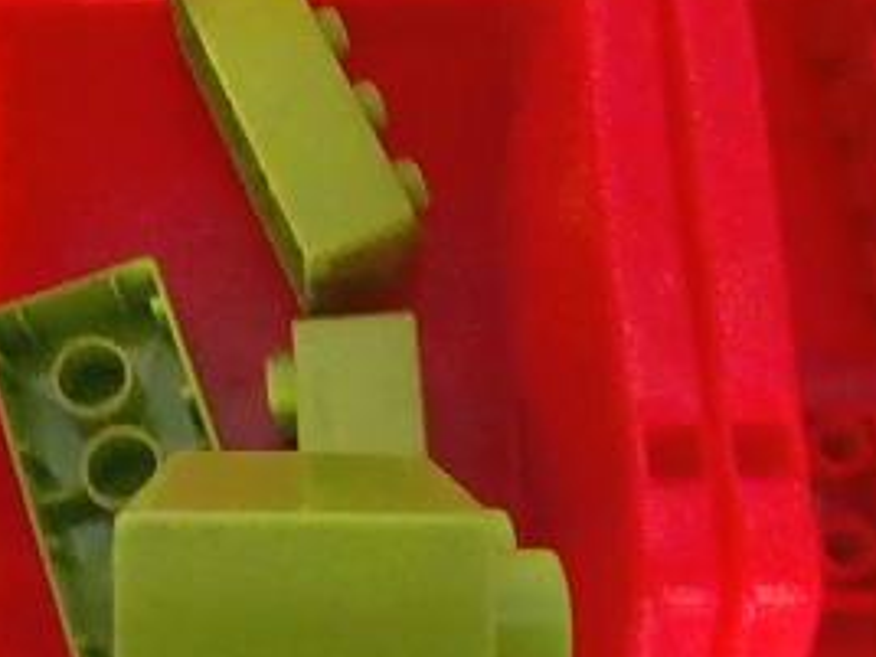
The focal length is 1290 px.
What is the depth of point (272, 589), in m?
0.064
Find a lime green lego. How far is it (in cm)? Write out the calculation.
Pixel: (338, 207)
Opposite edges: (228, 139), (347, 79)
Size in the image = √((347 − 228)² + (139 − 79)²) = 133 px
Real size ≈ 2.2 cm
Distance from the camera = focal length × real size ÷ size in the image = 1290 × 2.2 ÷ 133 = 21.3 cm
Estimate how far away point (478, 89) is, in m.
0.244
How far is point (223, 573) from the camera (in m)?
0.064
